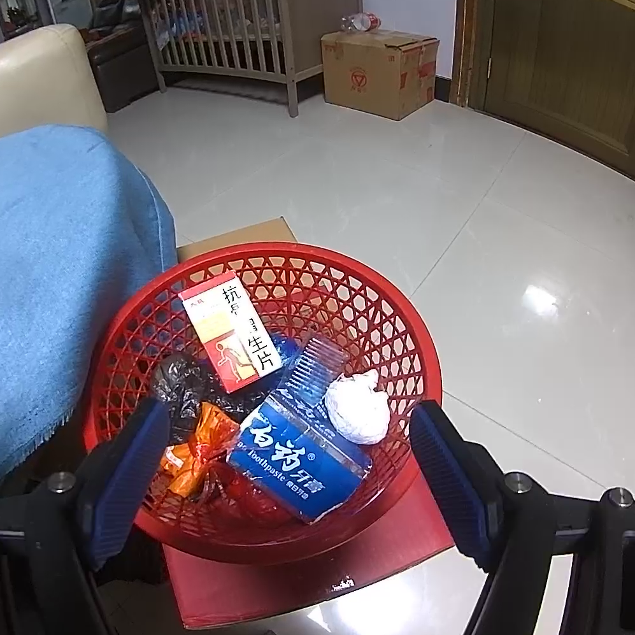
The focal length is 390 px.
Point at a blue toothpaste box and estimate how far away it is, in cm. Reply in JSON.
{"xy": [301, 456], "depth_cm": 24.9}
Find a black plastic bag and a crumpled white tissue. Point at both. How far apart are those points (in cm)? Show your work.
Black plastic bag: at (180, 386), depth ≈ 29.2 cm
Crumpled white tissue: at (358, 409), depth ≈ 27.0 cm
Gap in the image plane ≈ 13.4 cm
Depth gap = 29.2 - 27.0 = 2.2 cm
Distance = √(gap in the image plane² + depth gap²) = √(13.4² + 2.2²) = 13.6 cm
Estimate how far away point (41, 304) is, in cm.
23.9
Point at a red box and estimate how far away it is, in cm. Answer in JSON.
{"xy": [381, 562], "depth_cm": 26.2}
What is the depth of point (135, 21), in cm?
234.3
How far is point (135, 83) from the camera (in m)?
2.292
